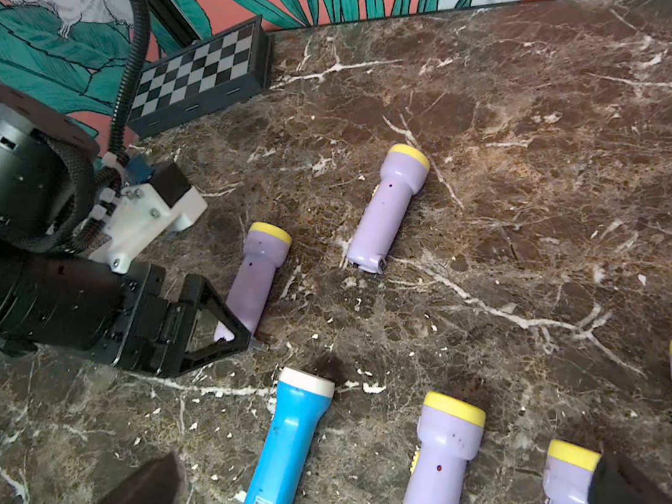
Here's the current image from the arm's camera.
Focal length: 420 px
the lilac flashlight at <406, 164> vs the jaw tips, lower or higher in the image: Higher
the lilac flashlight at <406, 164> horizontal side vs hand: Right
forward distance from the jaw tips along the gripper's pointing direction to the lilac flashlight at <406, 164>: 33.6 centimetres
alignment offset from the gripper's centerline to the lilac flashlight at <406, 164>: Right 2.1 centimetres and down 3.5 centimetres
